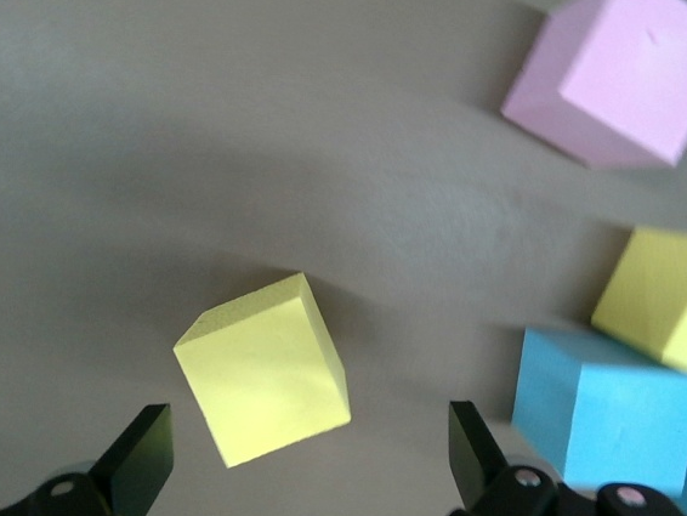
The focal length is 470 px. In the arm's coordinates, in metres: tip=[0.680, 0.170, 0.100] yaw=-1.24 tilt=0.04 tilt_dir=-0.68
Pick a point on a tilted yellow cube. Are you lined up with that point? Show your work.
Tilted yellow cube: pixel (263, 370)
Going straight down, the gripper lands at: (313, 365)
Offset right in the image ≈ -0.022 m
Offset up in the image ≈ -0.002 m
Image right, in the arm's axes = (cos(yaw), sin(yaw)) = (cos(-1.24), sin(-1.24)) = (0.325, -0.946)
Image up, in the arm's axes = (-sin(yaw), cos(yaw)) = (0.946, 0.325)
Move = offset right · image right + offset up · image up = -0.022 · (0.325, -0.946) + (-0.002) · (0.946, 0.325) = (-0.009, 0.020) m
Goal = tip + move = (0.680, 0.170) + (-0.009, 0.020) = (0.671, 0.190) m
Length of the move = √((-0.009)² + 0.020²) = 0.022 m
Lined up (within 0.02 m)? 0.022 ≥ 0.02, so no
